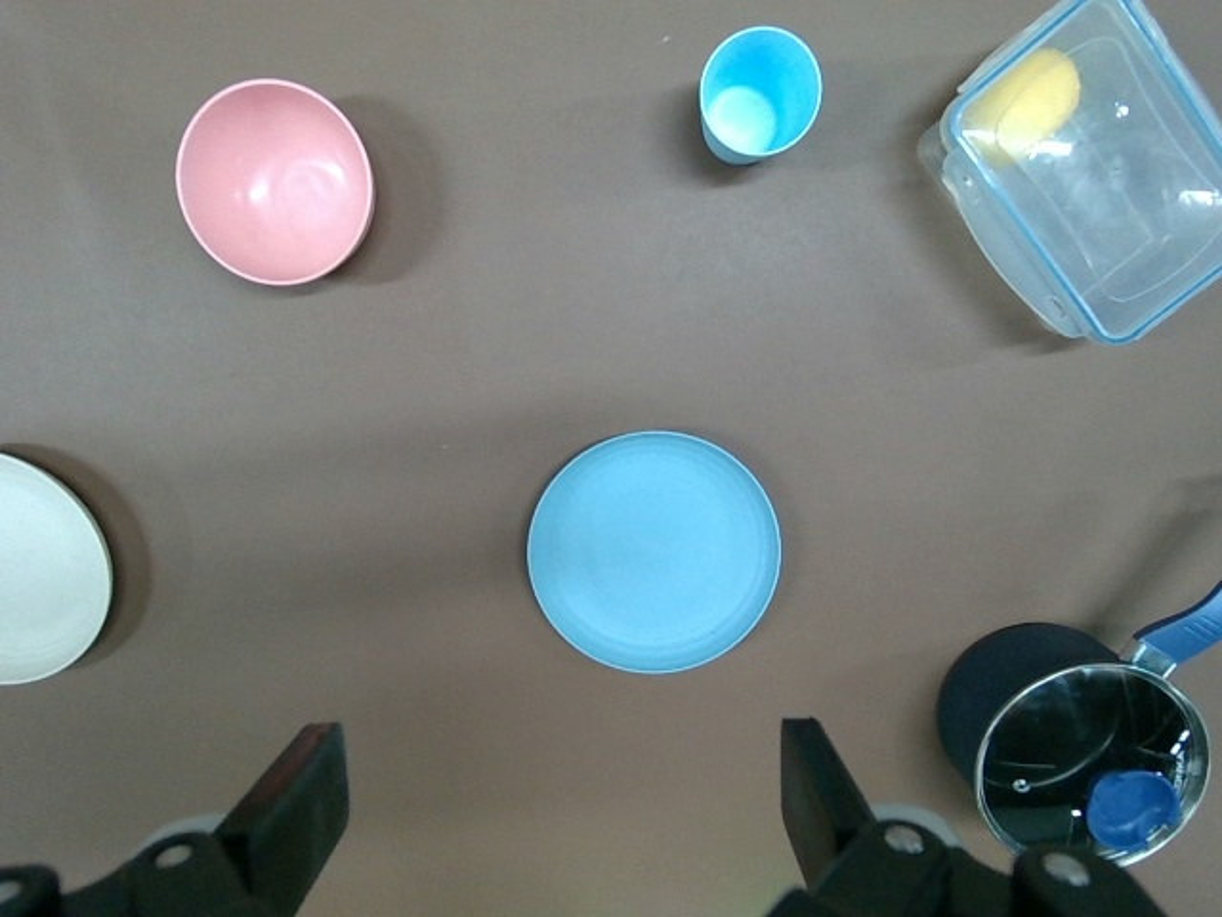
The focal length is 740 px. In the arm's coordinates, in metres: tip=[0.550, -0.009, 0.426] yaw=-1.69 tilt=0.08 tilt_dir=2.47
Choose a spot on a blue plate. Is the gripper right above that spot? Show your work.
Blue plate: pixel (655, 533)
Spot straight below the gripper: (619, 439)
Gap right in the image ~ 0.028 m
Gap up in the image ~ -0.078 m
Image right, in the arm's axes = (cos(yaw), sin(yaw)) = (cos(-1.69), sin(-1.69)) = (-0.119, -0.993)
Image up, in the arm's axes = (-sin(yaw), cos(yaw)) = (0.993, -0.119)
Move = gap right * image right + gap up * image up = 0.028 * (-0.119, -0.993) + (-0.078) * (0.993, -0.119) = (-0.081, -0.019) m
Target = tip + move = (0.550, -0.009) + (-0.081, -0.019) = (0.469, -0.028) m
Length of the move = sqrt((-0.081)**2 + (-0.019)**2) = 0.083 m
Lined up (within 0.02 m)? 0.083 >= 0.02, so no
